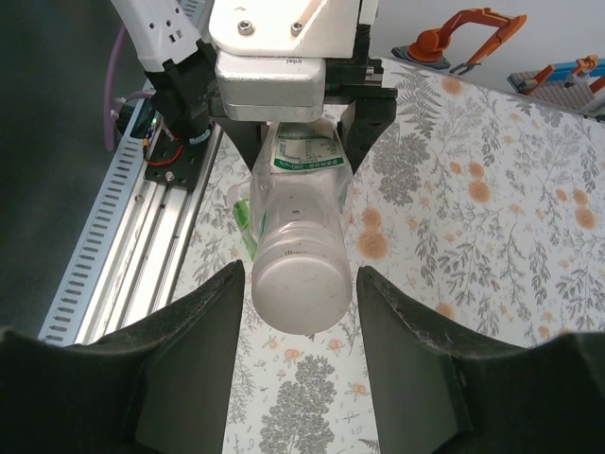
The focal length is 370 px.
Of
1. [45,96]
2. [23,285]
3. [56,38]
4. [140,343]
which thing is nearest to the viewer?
[140,343]

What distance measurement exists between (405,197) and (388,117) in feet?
1.333

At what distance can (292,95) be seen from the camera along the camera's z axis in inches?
5.57

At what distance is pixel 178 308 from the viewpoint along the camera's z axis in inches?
3.79

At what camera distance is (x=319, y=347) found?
1.594ft

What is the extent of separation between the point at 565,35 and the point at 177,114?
2.247ft

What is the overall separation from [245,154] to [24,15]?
58.6 cm

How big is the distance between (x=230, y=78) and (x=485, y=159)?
61.9 cm

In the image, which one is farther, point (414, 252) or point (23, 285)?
point (414, 252)

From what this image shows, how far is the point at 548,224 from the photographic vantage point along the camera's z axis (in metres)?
0.624

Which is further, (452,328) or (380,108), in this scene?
(380,108)

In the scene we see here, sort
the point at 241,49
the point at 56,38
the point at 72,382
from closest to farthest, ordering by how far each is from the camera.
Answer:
the point at 72,382 → the point at 241,49 → the point at 56,38

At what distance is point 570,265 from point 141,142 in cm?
70.3

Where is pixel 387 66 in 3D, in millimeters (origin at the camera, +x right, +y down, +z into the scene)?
(152, -292, 681)

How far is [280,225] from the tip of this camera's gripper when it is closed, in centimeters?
2.3

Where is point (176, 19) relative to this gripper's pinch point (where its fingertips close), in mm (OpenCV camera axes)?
(-135, -239, 244)

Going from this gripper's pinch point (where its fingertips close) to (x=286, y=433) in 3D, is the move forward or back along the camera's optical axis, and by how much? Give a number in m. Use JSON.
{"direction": "forward", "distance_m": 0.295}

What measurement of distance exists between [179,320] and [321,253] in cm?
6.5

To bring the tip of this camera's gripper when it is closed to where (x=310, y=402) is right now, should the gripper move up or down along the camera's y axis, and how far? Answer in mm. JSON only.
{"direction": "down", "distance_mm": 201}

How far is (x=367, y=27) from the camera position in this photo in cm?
13.1

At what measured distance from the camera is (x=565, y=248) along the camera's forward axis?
24.20 inches

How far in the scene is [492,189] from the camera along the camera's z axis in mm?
627

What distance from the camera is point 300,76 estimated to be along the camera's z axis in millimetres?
135

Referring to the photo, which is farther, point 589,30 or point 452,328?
point 589,30

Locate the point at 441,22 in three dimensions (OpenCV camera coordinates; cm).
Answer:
(25.2, -37.2, 67.5)

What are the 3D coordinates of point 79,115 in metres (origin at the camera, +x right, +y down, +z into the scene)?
(-0.326, -0.159, 0.535)

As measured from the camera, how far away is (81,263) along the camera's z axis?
1.532 ft
